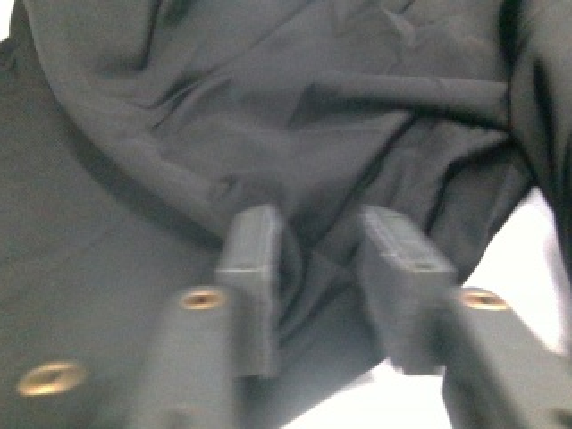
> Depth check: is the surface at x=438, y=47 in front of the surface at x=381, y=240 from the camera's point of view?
no
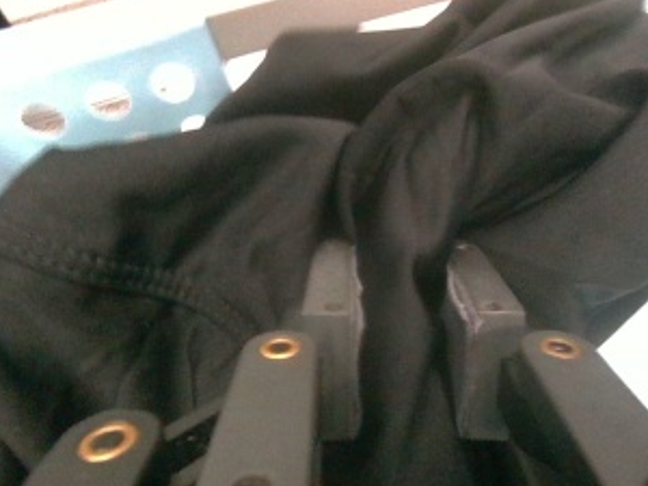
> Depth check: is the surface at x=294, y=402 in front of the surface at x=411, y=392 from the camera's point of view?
yes
